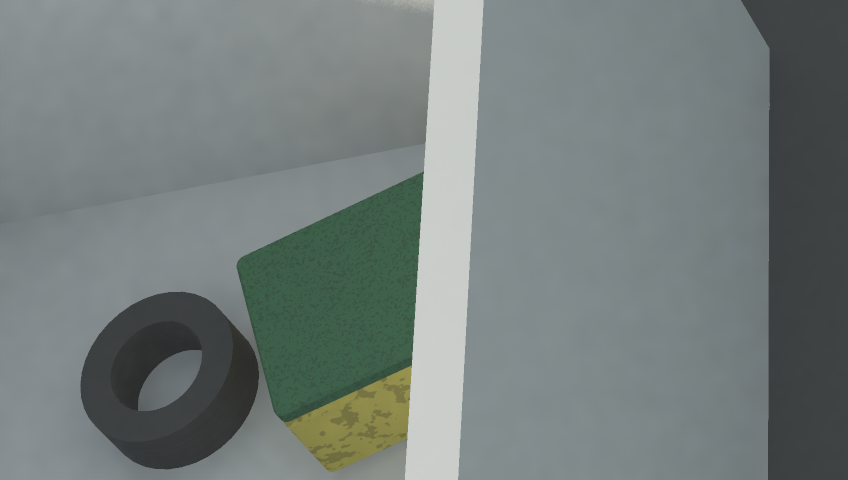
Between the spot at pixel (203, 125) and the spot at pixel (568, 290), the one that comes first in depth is the spot at pixel (568, 290).
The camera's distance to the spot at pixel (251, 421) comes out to 1.141 m.
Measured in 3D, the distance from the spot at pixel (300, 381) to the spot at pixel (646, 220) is 0.146 m.
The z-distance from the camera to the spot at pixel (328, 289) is 1.104 m.
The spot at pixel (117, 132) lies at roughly 1.174 m from the camera.
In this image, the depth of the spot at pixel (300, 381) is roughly 1.090 m.
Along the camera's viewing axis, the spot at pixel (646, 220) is 0.993 m out.
